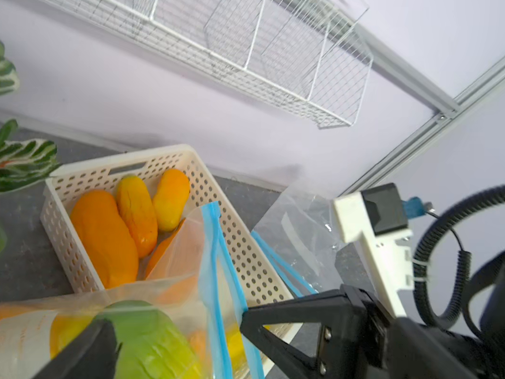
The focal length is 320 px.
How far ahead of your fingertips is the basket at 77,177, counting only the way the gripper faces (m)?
0.313

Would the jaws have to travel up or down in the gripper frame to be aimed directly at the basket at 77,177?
down

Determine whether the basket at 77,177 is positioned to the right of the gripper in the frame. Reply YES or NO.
NO

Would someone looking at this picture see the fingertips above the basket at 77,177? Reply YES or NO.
NO

